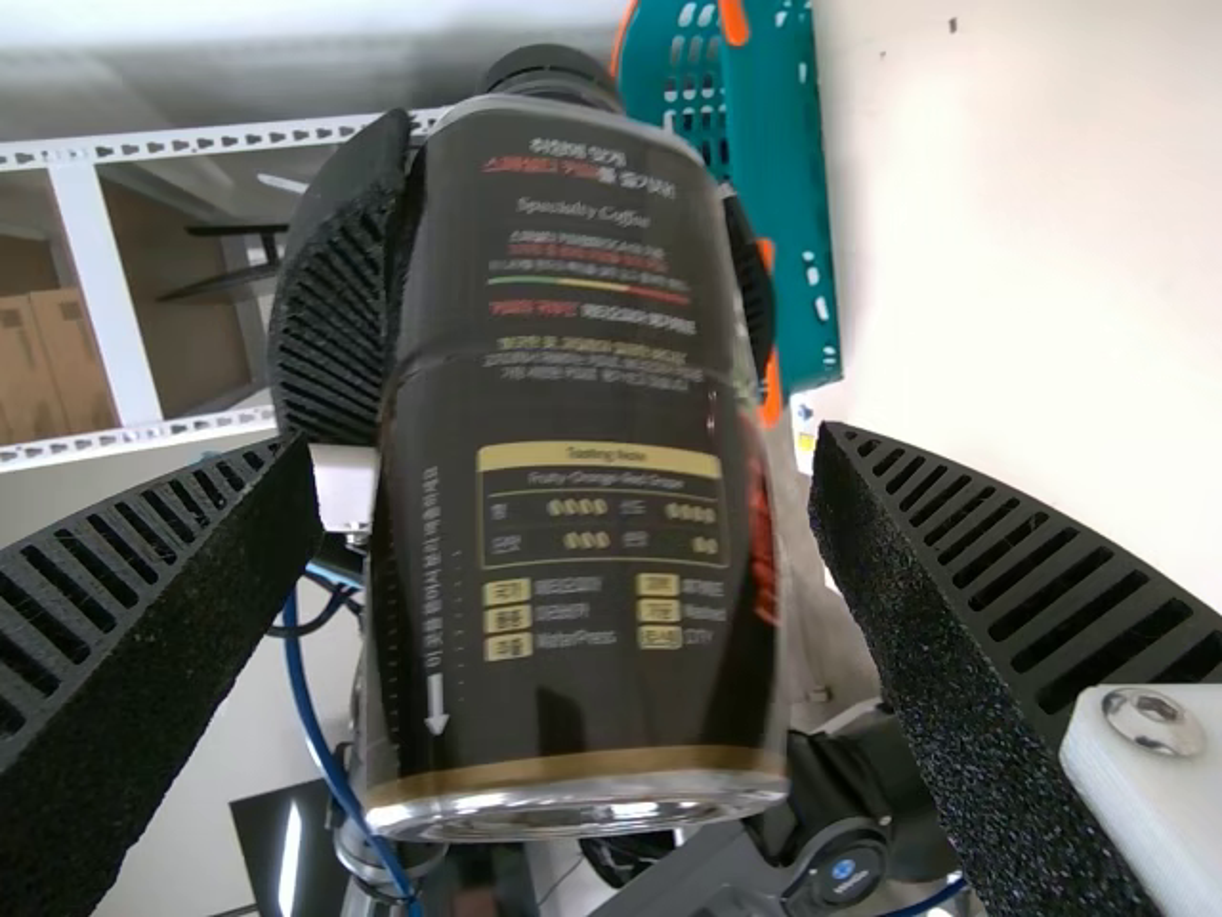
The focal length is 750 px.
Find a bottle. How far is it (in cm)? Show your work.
Position in the image: (573, 421)
Edge pixels: (380, 448), (758, 438)
Size in the image = sqrt((758 - 380)^2 + (448 - 438)^2) = 378 px
Actual size: about 4.9 cm
Distance from the camera = focal length * actual size / size in the image = 750 * 4.9 / 378 = 9.7 cm
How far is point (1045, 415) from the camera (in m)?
0.37
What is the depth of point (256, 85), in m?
1.12
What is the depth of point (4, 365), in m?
0.99
